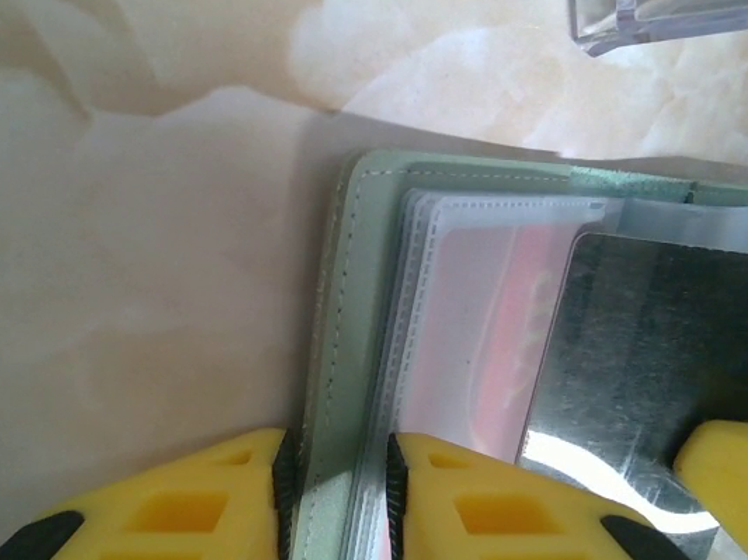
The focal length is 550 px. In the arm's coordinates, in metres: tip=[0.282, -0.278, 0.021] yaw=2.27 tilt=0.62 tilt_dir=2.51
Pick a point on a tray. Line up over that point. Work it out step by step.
Tray: at (628, 13)
Where the gripper would land: (340, 456)
Offset right in the image: about 0.063 m
Offset up in the image: about 0.073 m
Image right, in the arm's axes = (cos(yaw), sin(yaw)) = (cos(2.27), sin(2.27)) = (-0.644, 0.765)
Image up, in the arm's axes = (-sin(yaw), cos(yaw)) = (-0.765, -0.644)
Move = offset right * image right + offset up * image up = 0.063 * (-0.644, 0.765) + 0.073 * (-0.765, -0.644) = (-0.096, 0.001) m
New position = tip + move = (0.282, -0.278) + (-0.096, 0.001) = (0.186, -0.277) m
Distance to move = sqrt((-0.096)^2 + 0.001^2) = 0.096 m
Lined up before moving (within 0.02 m)? 0.096 >= 0.02, so no
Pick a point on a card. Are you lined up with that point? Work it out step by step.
Card: at (656, 350)
Where the gripper would land: (340, 456)
Offset right in the image: about 0.072 m
Offset up in the image: about 0.005 m
Image right, in the arm's axes = (cos(yaw), sin(yaw)) = (cos(2.27), sin(2.27)) = (-0.644, 0.765)
Image up, in the arm's axes = (-sin(yaw), cos(yaw)) = (-0.765, -0.644)
Move = offset right * image right + offset up * image up = 0.072 * (-0.644, 0.765) + 0.005 * (-0.765, -0.644) = (-0.050, 0.052) m
New position = tip + move = (0.282, -0.278) + (-0.050, 0.052) = (0.232, -0.226) m
Distance to move = sqrt((-0.050)^2 + 0.052^2) = 0.072 m
Lined up (within 0.02 m)? 0.072 >= 0.02, so no
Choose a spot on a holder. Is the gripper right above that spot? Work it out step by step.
Holder: at (354, 336)
Where the gripper would land: (340, 456)
Offset right in the image: about 0.003 m
Offset up in the image: about 0.021 m
Image right, in the arm's axes = (cos(yaw), sin(yaw)) = (cos(2.27), sin(2.27)) = (-0.644, 0.765)
Image up, in the arm's axes = (-sin(yaw), cos(yaw)) = (-0.765, -0.644)
Move = offset right * image right + offset up * image up = 0.003 * (-0.644, 0.765) + 0.021 * (-0.765, -0.644) = (-0.018, -0.011) m
New position = tip + move = (0.282, -0.278) + (-0.018, -0.011) = (0.264, -0.289) m
Distance to move = sqrt((-0.018)^2 + (-0.011)^2) = 0.021 m
Lined up (within 0.02 m)? 0.021 >= 0.02, so no
